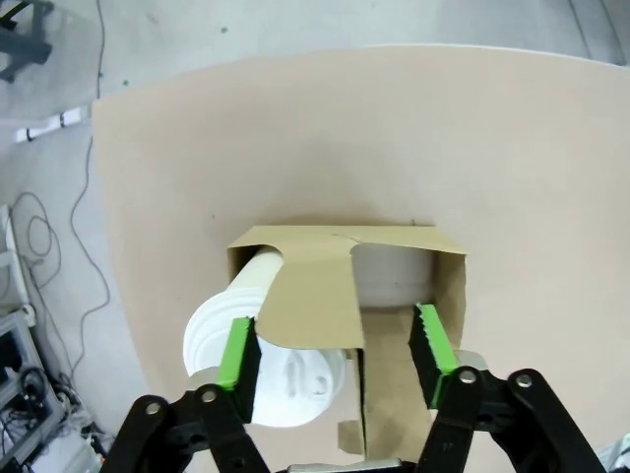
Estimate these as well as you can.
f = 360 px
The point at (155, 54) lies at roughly 1.154 meters from the camera.
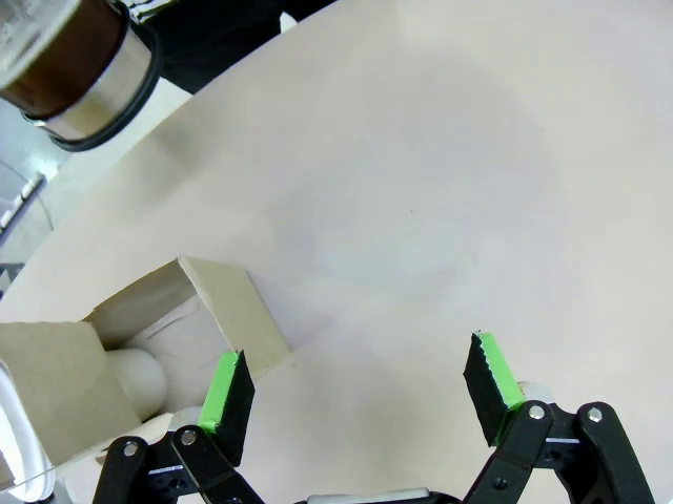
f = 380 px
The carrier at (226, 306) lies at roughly 0.232 meters from the camera.
